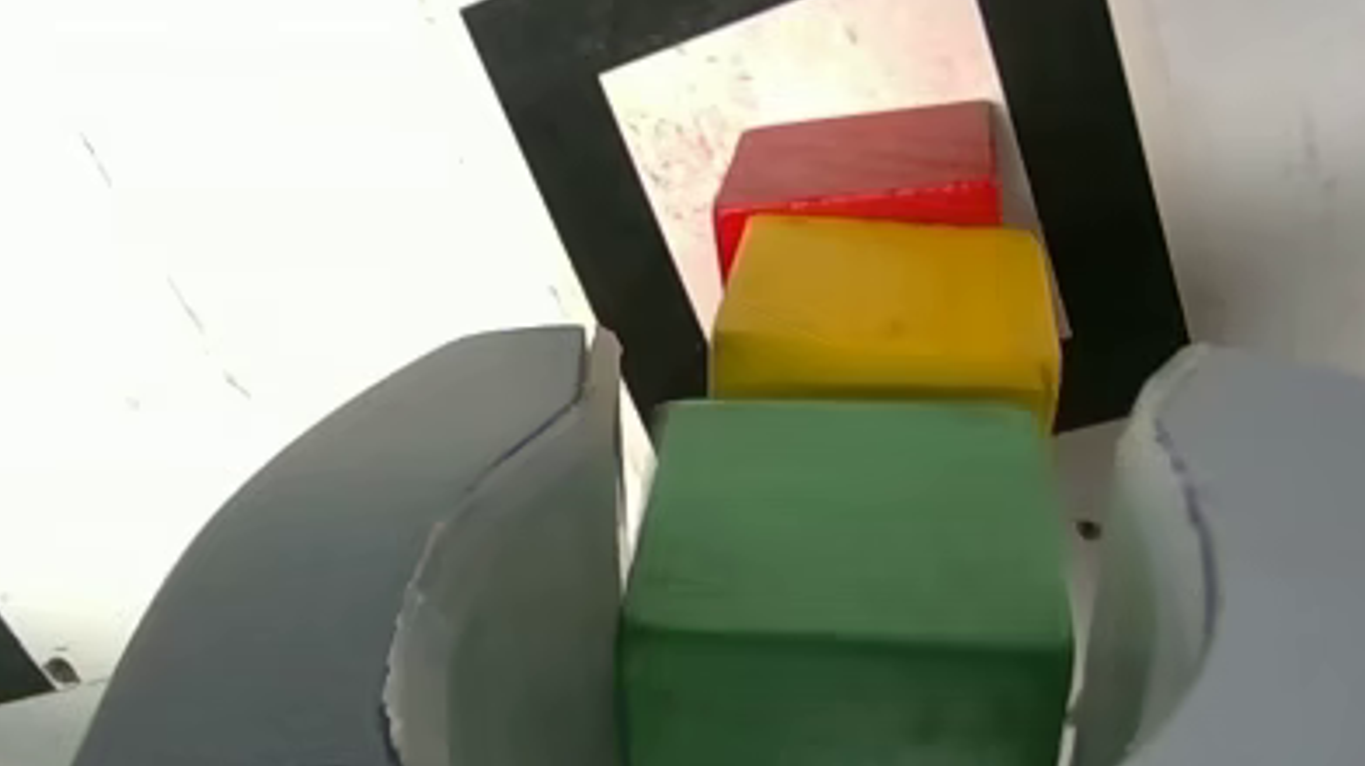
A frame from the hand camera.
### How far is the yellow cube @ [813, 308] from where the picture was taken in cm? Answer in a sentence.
Its depth is about 16.8 centimeters.

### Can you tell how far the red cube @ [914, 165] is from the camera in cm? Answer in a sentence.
I'd estimate 19.6 centimeters.

